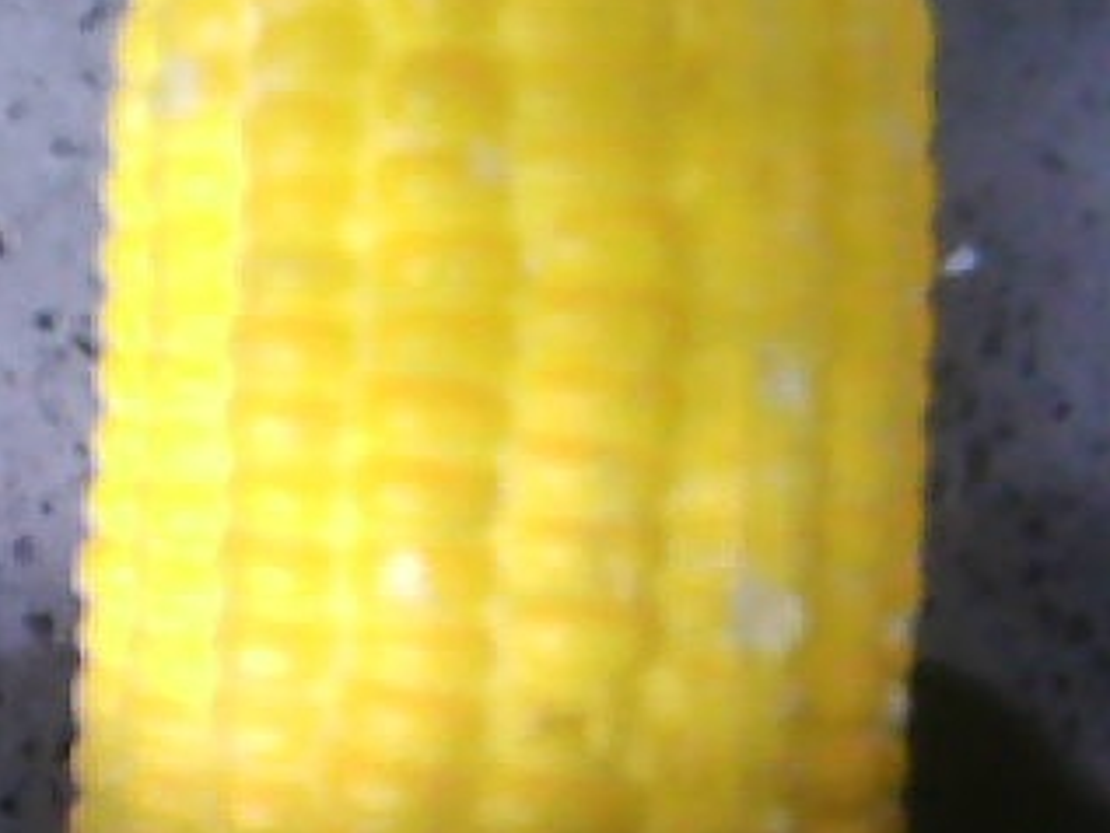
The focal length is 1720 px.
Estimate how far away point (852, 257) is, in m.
0.09
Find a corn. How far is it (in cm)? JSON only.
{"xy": [505, 498], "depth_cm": 8.7}
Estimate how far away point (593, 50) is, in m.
0.09
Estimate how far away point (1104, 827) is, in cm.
9.5
